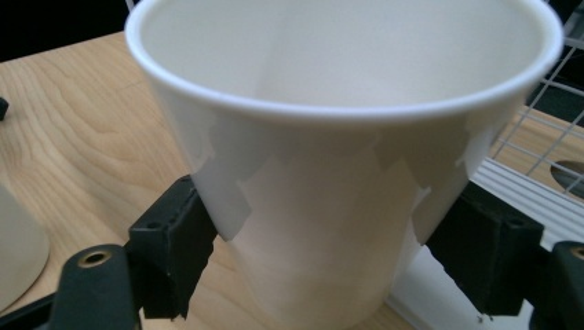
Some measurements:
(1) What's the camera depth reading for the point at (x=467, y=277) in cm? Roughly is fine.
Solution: 7 cm.
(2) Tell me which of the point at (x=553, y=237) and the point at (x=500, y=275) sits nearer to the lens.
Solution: The point at (x=500, y=275).
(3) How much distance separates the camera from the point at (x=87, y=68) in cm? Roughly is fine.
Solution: 36 cm.
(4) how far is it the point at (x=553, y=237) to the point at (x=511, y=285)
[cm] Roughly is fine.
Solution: 18 cm.
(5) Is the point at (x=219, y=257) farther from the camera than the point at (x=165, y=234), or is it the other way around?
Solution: The point at (x=219, y=257).
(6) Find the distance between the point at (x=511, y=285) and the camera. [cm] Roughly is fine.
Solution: 7 cm.
